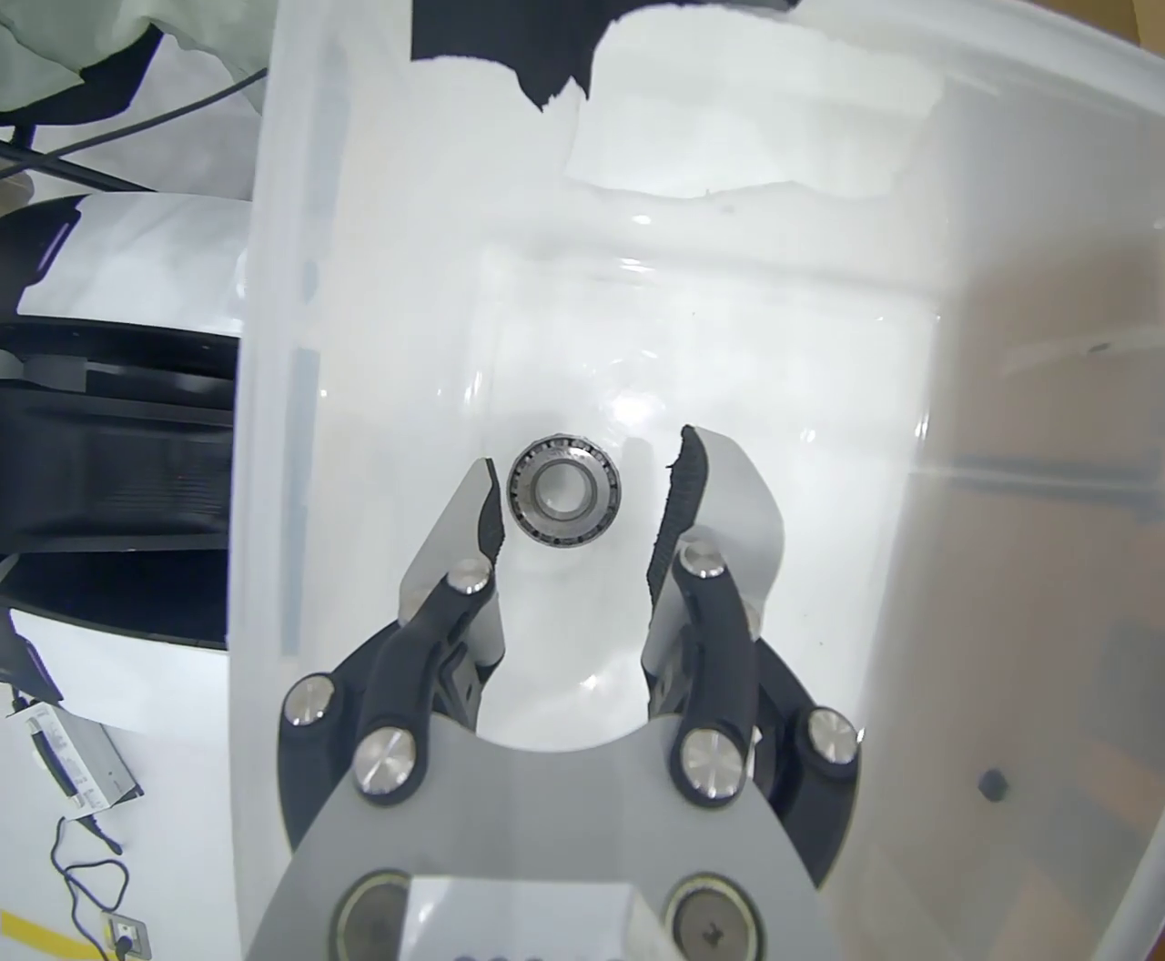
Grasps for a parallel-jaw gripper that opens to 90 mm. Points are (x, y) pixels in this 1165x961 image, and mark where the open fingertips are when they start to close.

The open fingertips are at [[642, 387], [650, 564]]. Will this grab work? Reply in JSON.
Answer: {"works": false, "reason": "misses"}

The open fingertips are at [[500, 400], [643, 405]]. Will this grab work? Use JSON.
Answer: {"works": false, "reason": "misses"}

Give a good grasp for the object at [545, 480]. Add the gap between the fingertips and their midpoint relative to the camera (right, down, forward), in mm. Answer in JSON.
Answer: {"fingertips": [[484, 467], [648, 503]], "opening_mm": 60, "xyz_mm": [-2, 9, 156]}

